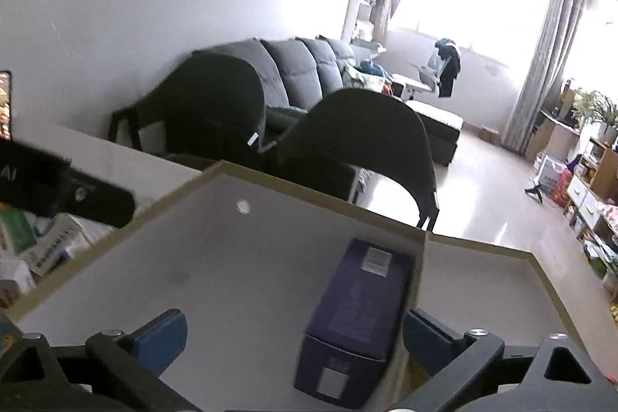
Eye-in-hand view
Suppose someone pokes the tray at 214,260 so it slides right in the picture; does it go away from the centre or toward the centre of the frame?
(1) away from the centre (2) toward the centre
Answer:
(2) toward the centre
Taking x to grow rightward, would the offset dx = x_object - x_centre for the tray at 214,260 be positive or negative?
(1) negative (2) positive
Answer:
(1) negative
